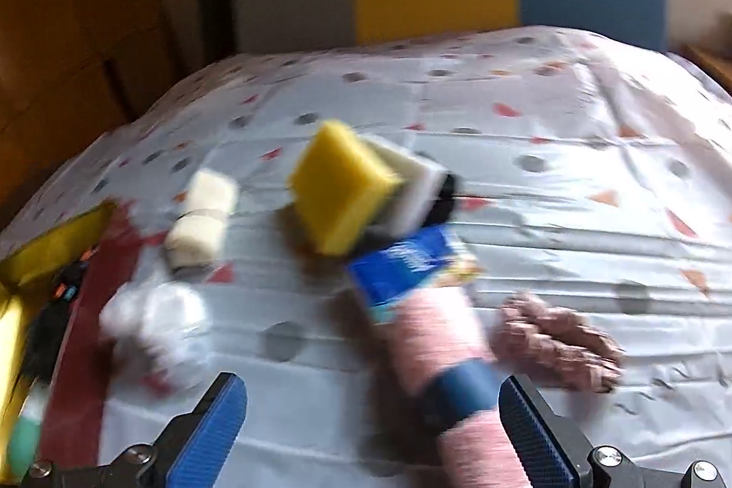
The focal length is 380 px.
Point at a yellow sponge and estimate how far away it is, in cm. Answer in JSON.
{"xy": [342, 184], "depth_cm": 25.4}
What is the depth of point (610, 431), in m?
0.167
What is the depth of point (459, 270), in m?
0.225
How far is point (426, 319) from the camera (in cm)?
18.9
